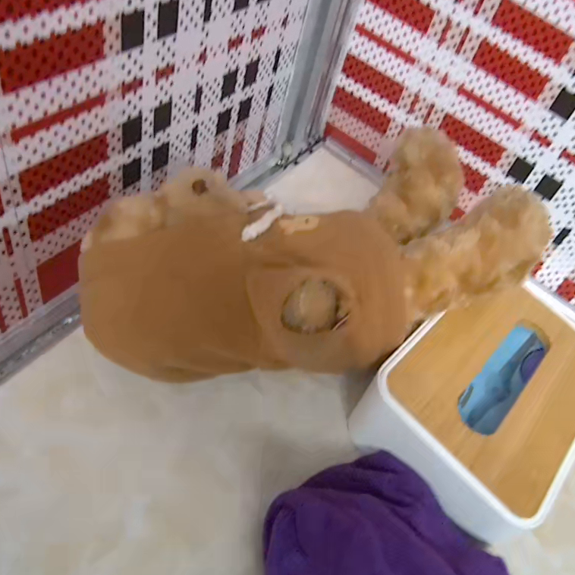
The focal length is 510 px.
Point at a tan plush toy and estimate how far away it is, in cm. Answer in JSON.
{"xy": [198, 302], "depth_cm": 28.6}
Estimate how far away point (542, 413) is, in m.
0.338
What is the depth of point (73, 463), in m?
0.297
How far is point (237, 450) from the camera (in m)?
0.329
